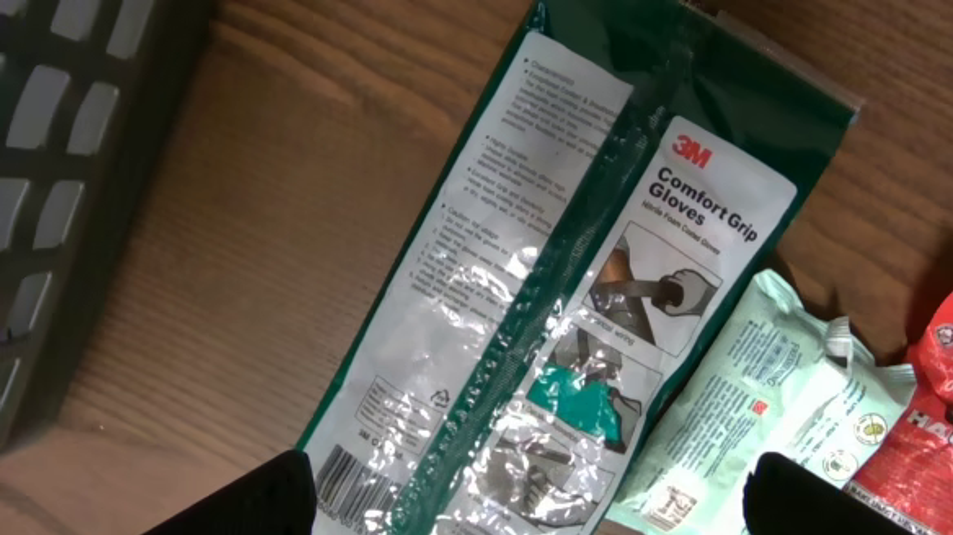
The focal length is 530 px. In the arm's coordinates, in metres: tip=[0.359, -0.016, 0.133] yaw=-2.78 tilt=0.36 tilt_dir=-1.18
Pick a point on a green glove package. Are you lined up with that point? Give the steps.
Green glove package: pixel (647, 145)
Spot straight below the gripper: (527, 345)
Error right in the image ≈ 0.047 m
Error up in the image ≈ 0.081 m
Image right, in the arm's axes = (cos(yaw), sin(yaw)) = (cos(-2.78), sin(-2.78)) = (-0.935, -0.354)
Image up, in the arm's axes = (-sin(yaw), cos(yaw)) = (0.354, -0.935)
Move = error right · image right + error up · image up = 0.047 · (-0.935, -0.354) + 0.081 · (0.354, -0.935) = (-0.015, -0.092) m
Goal = tip + move = (0.359, -0.016) + (-0.015, -0.092) = (0.344, -0.108) m
Distance to move = √((-0.015)² + (-0.092)²) = 0.093 m
Lined up (within 0.02 m)? 0.093 ≥ 0.02, so no
